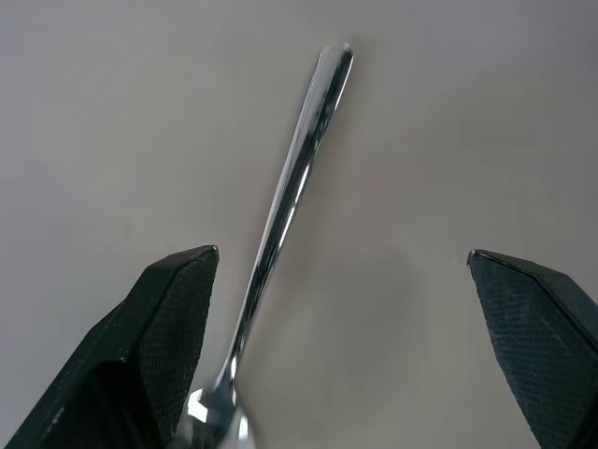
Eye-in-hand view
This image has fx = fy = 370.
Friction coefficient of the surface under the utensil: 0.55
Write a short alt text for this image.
A robot gripper is poised over a piece of silver cutlery on a pale surface.
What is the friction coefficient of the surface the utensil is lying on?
The surface's friction coefficient is 0.55.
What distance is there between the handle at pixel (289, 187) and the spot at pixel (542, 420)? Answer in a sentence.
It comes to 80 millimetres.
Can you see whether the handle at pixel (289, 187) or the spot at pixel (545, 417) is farther from the camera? Tell me briefly.
The handle at pixel (289, 187), by depth.
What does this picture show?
A shiny metal utensil, probably a spoon, lies on a plain grey surface between the two dark fingers of a gripper.
Give me the depth of the spot at pixel (184, 260). Tell me briefly.
Roughly 81 millimetres from the viewpoint.
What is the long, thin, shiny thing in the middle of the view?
It is the handle of a metal utensil that looks like a spoon.
What's the difference between how far the spot at pixel (300, 184) is and how far the spot at pixel (542, 420) is from the camera? Tell me briefly.
By about 41 millimetres.
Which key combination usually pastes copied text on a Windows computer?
Ctrl + V
